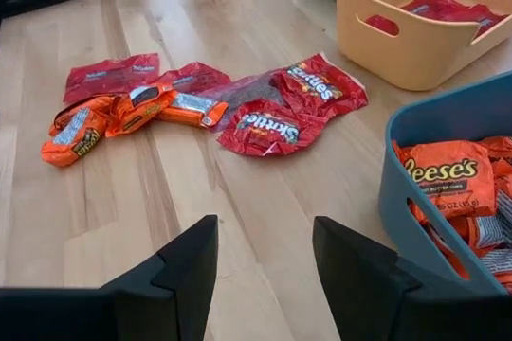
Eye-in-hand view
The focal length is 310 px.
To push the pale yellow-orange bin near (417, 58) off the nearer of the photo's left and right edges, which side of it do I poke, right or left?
left
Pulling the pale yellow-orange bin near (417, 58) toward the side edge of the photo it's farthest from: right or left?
left
